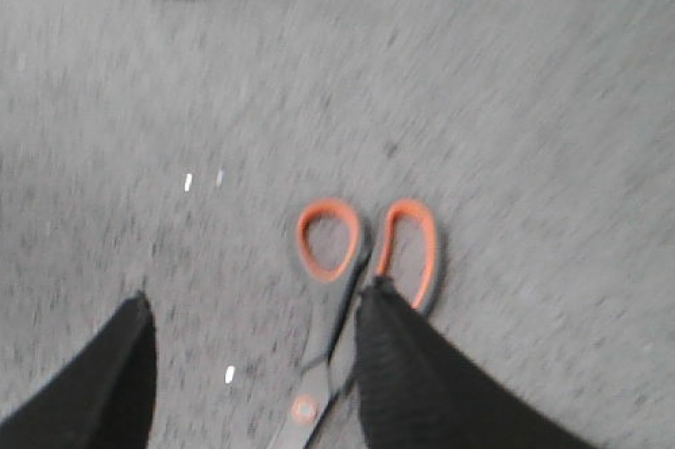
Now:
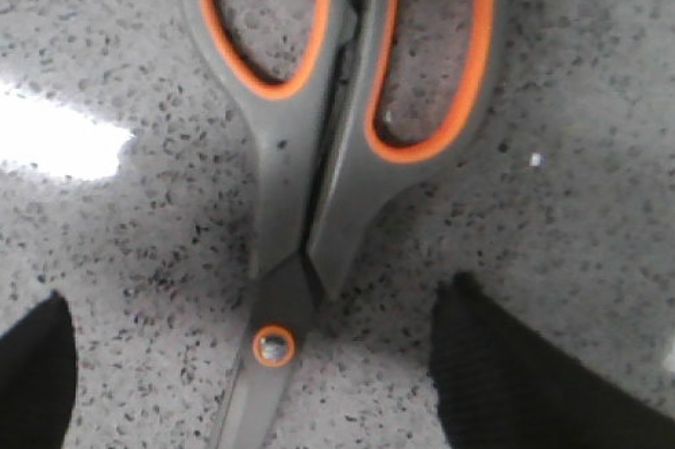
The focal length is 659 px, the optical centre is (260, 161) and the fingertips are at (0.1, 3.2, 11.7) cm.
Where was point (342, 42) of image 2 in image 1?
[361, 261]
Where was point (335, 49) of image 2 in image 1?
[356, 261]
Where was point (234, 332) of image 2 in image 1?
[284, 408]
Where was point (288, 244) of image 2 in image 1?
[319, 350]
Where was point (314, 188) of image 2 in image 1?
[338, 328]
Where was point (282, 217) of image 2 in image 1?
[319, 338]
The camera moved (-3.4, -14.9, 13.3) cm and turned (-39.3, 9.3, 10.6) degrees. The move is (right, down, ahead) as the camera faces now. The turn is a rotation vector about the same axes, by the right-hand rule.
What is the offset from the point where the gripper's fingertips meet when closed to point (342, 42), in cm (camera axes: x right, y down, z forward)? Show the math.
Same point in image 1: (361, 261)
Lens distortion: small
Without the rotation = (361, 261) rotated by (39.3, -9.3, -10.6) degrees = (228, -240)
Parallax in y = -240 - 42 = -282 px
Pixels from centre = -240 - 161 = -401 px
Depth = (focal length × move down - pixels from centre × move ahead) / parallax = (659 × (-14.9) - (-401) × 13.3) / (-282) = (-9819.1 - (-5333.3)) / (-282) = -4485.8 / (-282) = 15.9 cm
Right of the camera = (x - centre x) × depth / focal length = (342 - 260) × 15.9 / 659 = 2.0 cm
Down from the camera = (y - centre y) × depth / focal length = (42 - 161) × 15.9 / 659 = -2.9 cm
From the fingertips = (right, down, depth) - fingertips = (2.0, -2.9, 15.9) - (0.1, 3.2, 11.7) = (1.9, -6.1, 4.2) cm
Between the fingers? no
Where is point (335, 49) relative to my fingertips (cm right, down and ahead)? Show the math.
Same point in image 1: (356, 261)
Lens distortion: small
Without the rotation = (356, 261) rotated by (39.3, -9.3, -10.6) degrees = (222, -239)
Parallax in y = -239 - 49 = -288 px
Pixels from centre = -239 - 161 = -400 px
Depth = (focal length × move down - pixels from centre × move ahead) / parallax = (659 × (-14.9) - (-400) × 13.3) / (-288) = (-9819.1 - (-5320)) / (-288) = -4499.1 / (-288) = 15.6 cm
Right of the camera = (x - centre x) × depth / focal length = (335 - 260) × 15.6 / 659 = 1.8 cm
Down from the camera = (y - centre y) × depth / focal length = (49 - 161) × 15.6 / 659 = -2.7 cm
From the fingertips = (right, down, depth) - fingertips = (1.8, -2.7, 15.6) - (0.1, 3.2, 11.7) = (1.7, -5.9, 3.9) cm
Between the fingers? no
